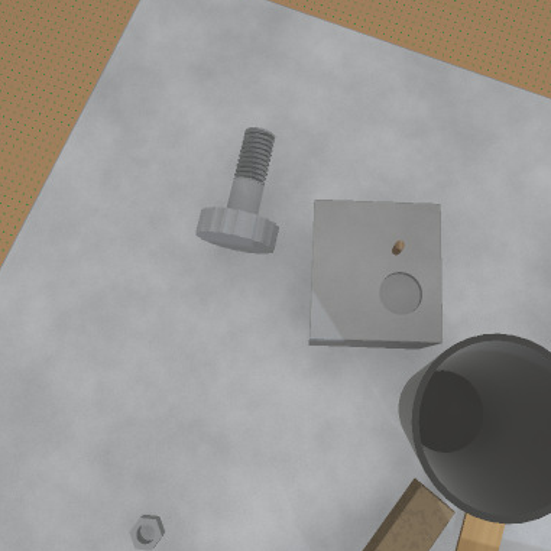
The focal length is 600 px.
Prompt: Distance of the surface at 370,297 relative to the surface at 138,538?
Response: 19.1 cm.

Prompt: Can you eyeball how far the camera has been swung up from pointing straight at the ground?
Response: 10°.

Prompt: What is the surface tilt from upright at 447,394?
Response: 90°.

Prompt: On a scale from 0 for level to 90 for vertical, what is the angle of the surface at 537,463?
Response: 84°.

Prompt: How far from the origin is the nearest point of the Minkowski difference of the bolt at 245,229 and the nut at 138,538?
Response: 16.1 cm.

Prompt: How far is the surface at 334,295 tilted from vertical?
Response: 90°.

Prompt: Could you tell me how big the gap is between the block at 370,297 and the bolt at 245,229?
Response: 2.1 cm.

